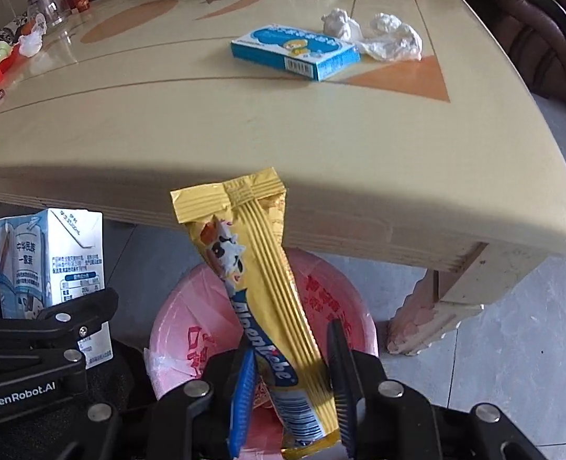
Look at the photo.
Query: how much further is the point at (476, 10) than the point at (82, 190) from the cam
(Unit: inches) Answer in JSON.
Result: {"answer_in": 27.6}
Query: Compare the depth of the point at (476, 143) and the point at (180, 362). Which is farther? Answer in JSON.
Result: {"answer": "point at (180, 362)"}
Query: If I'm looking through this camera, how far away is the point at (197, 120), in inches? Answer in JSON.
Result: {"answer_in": 9.7}
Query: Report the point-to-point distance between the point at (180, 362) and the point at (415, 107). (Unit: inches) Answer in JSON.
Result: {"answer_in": 15.2}
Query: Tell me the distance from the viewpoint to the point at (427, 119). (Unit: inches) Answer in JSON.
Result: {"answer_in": 9.0}
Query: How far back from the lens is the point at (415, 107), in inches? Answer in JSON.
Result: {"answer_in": 9.3}
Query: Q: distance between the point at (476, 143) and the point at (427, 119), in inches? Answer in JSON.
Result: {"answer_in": 1.7}
